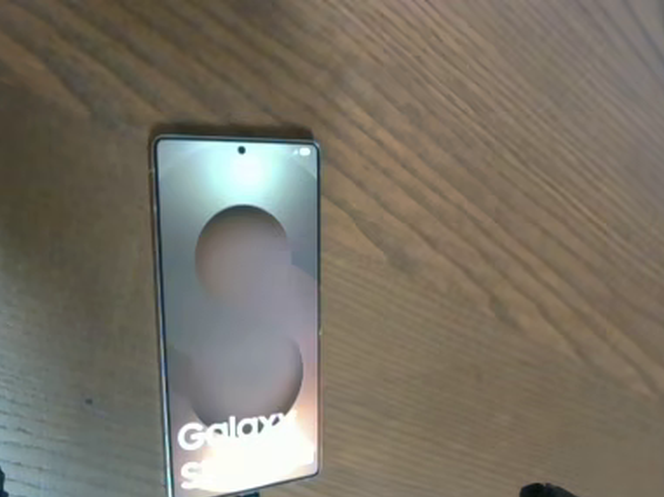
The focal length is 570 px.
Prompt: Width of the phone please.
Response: Approximately 7.6 centimetres

